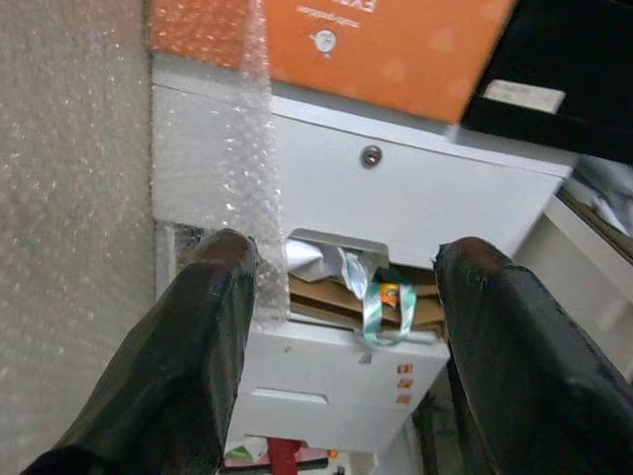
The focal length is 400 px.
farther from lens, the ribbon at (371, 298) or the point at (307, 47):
the ribbon at (371, 298)
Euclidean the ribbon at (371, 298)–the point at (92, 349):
0.324 m
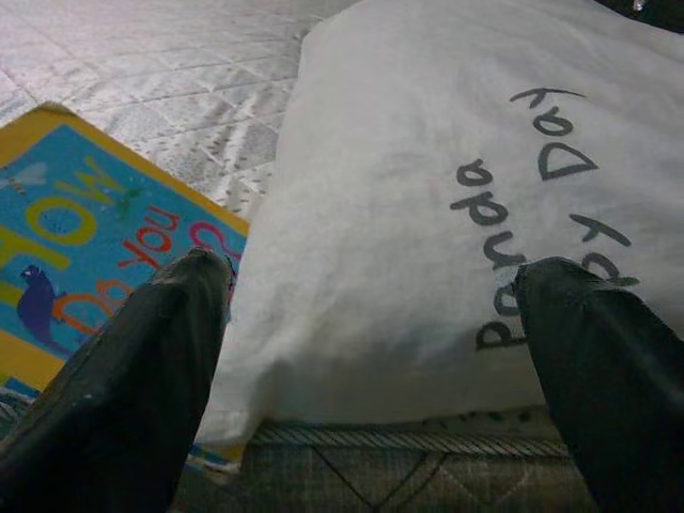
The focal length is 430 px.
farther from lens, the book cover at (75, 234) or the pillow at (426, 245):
the book cover
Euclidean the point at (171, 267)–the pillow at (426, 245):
0.123 m
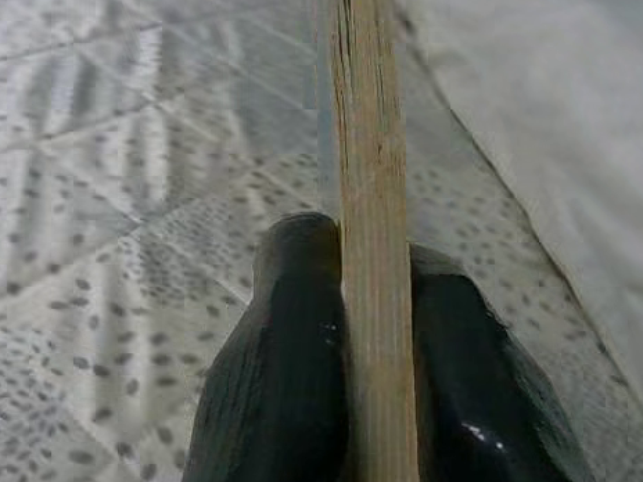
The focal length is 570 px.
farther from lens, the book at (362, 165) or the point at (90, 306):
the point at (90, 306)
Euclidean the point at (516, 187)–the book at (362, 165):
0.402 m
